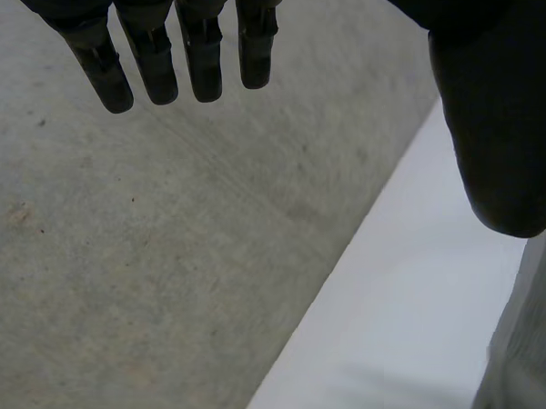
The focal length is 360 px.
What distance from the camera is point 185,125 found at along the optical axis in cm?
58.6

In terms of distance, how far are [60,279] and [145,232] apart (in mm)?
124

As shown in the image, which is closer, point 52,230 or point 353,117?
point 52,230

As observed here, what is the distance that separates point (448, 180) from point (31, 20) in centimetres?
66.2

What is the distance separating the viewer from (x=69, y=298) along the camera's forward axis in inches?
18.39

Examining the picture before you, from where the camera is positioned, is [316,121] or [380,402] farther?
[316,121]

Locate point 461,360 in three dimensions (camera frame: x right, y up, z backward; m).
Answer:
(0.140, -0.116, -0.266)

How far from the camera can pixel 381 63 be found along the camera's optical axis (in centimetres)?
78.3

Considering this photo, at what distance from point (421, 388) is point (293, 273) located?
0.321 metres

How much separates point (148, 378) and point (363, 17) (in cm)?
82.1

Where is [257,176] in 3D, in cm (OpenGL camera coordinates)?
(-2.7, 4.7, -60.8)

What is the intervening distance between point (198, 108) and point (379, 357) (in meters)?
0.464

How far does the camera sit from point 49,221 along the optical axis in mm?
481

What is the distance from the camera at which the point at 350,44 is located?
76.6cm

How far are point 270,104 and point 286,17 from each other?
0.683 ft

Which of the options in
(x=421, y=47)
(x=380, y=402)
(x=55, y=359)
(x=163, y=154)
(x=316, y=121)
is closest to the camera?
(x=380, y=402)

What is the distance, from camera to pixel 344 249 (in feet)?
2.065

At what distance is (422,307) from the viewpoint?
34.4 centimetres

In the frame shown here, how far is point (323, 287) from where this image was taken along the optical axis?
589mm

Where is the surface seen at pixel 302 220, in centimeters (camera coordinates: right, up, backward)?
(5.1, -2.7, -61.7)

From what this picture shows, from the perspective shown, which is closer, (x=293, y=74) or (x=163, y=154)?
(x=163, y=154)

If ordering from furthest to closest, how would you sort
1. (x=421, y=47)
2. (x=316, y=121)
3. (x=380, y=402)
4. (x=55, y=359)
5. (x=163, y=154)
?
(x=421, y=47) → (x=316, y=121) → (x=163, y=154) → (x=55, y=359) → (x=380, y=402)

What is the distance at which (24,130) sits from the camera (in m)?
0.498
